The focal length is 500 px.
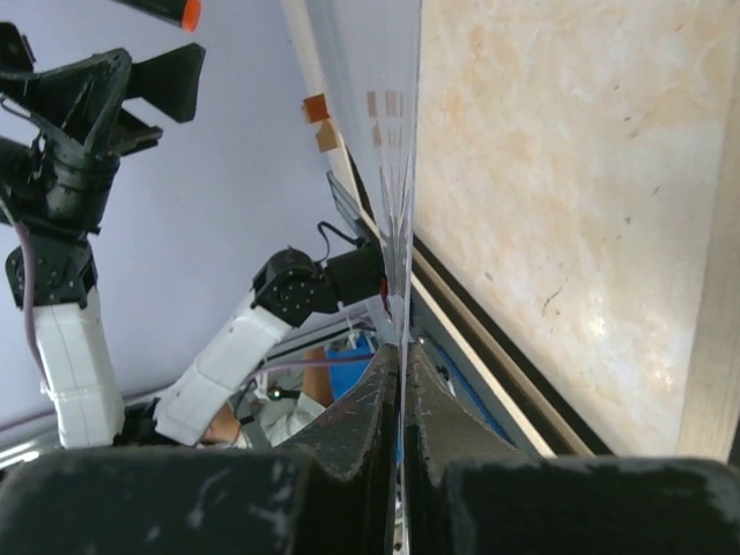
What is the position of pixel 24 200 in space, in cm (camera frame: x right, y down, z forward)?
(-31.4, -7.0, 48.3)

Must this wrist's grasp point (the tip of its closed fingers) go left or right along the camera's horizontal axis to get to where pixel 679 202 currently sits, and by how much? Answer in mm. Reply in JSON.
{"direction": "right", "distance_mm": 75}

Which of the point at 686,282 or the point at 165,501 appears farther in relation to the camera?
the point at 686,282

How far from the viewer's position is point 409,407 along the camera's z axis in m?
0.095

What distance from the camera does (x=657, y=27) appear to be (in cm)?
11.6

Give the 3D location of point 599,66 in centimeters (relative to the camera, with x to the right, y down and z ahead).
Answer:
(6.8, -6.2, 14.1)

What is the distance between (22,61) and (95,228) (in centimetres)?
16.2

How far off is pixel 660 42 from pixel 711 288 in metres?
0.062

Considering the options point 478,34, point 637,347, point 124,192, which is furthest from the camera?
point 124,192

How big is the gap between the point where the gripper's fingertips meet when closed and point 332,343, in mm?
907

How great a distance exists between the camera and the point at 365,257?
0.607 m

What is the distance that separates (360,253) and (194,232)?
0.383 m

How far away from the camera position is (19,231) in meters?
0.479

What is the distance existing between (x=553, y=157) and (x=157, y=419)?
1.886 feet

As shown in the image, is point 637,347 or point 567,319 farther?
point 567,319

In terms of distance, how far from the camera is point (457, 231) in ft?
1.055

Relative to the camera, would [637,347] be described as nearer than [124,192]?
Yes

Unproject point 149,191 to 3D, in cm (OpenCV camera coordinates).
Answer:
(-34.6, -13.6, 82.2)

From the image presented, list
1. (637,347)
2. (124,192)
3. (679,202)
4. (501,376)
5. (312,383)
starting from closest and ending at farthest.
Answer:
(679,202)
(637,347)
(501,376)
(124,192)
(312,383)

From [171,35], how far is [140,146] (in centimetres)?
36.2

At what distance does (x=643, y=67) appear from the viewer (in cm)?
12.5

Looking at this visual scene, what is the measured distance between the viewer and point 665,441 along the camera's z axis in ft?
0.568

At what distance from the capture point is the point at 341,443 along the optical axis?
7.6cm

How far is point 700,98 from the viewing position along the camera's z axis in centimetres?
11.1

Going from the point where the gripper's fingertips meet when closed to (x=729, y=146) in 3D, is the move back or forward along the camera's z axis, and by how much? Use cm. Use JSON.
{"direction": "back", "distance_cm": 6.2}

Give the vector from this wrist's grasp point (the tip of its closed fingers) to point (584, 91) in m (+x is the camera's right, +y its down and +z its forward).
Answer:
(0.058, -0.080, 0.003)

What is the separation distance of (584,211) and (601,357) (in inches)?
2.54
